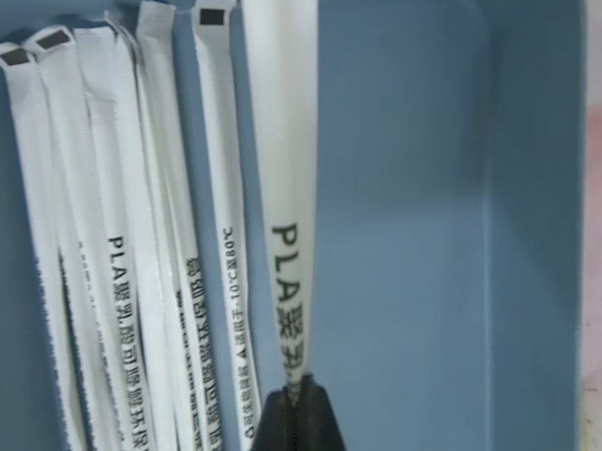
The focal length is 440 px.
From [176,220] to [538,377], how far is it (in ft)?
0.42

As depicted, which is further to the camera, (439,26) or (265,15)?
(439,26)

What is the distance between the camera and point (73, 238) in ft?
0.53

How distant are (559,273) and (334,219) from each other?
7.1 cm

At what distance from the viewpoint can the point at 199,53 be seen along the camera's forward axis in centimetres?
14.3

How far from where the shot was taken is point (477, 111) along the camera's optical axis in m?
0.15

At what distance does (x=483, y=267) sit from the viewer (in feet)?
0.54

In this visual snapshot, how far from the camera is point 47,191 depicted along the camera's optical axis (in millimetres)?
155

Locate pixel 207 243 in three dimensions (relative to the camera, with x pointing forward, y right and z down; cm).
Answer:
(16.4, -3.5, 0.5)

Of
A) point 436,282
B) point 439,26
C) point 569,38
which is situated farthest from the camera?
point 436,282

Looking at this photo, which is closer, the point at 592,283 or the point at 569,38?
the point at 569,38

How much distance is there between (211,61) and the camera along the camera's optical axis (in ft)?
0.47

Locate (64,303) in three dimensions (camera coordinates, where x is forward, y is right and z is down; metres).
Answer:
(0.167, -0.089, 0.026)

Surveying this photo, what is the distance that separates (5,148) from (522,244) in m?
0.18

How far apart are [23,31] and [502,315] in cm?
19.3

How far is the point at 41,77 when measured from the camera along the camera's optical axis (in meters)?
0.14

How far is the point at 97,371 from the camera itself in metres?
0.18

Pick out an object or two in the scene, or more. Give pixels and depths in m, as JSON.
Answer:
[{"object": "blue tray", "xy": [450, 255], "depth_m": 0.164}]
